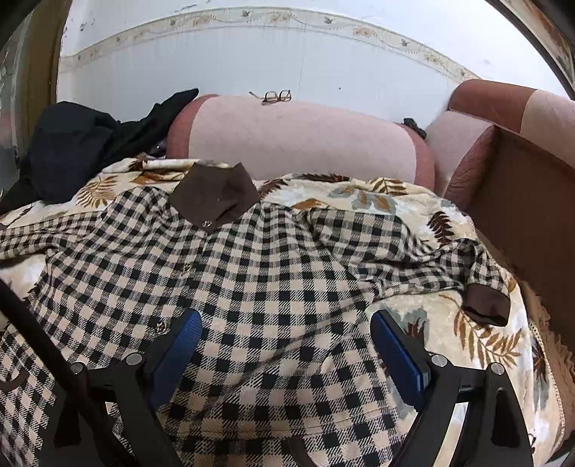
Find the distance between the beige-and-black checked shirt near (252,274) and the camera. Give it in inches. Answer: 10.8
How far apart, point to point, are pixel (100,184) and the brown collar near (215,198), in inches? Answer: 13.4
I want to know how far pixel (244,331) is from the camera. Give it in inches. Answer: 8.2
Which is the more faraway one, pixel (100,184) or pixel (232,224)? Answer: pixel (100,184)
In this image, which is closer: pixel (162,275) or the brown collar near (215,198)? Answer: pixel (162,275)
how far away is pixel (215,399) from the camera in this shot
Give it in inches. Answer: 5.5
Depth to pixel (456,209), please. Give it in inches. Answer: 18.8
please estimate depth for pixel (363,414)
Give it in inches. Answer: 5.4
